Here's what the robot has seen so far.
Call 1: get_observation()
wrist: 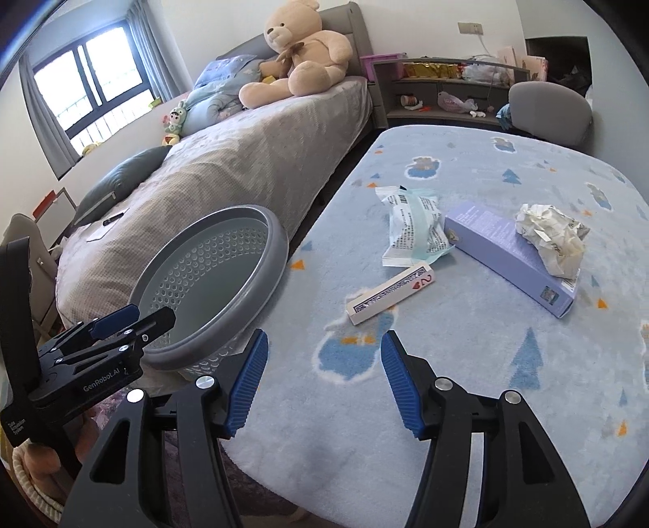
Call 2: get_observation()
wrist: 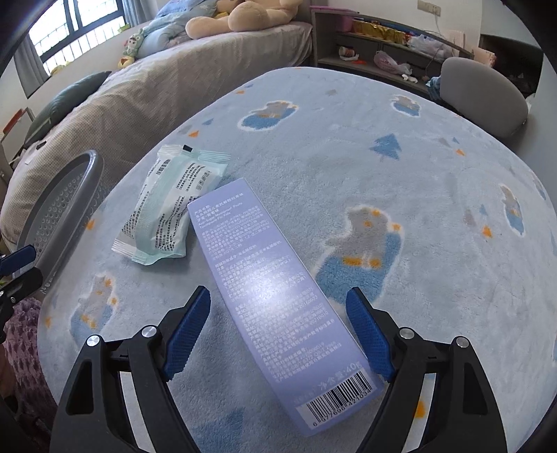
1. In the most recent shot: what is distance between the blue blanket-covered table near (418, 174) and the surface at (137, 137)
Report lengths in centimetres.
71.2
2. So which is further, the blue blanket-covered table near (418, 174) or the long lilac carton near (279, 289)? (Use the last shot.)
blue blanket-covered table
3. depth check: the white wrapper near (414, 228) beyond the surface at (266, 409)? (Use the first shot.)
yep
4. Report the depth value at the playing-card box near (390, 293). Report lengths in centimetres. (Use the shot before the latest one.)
20.3
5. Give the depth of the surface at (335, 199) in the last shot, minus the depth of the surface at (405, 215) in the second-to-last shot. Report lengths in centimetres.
-6.6
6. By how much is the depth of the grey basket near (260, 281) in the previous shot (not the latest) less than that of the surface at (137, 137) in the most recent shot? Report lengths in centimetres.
27.9
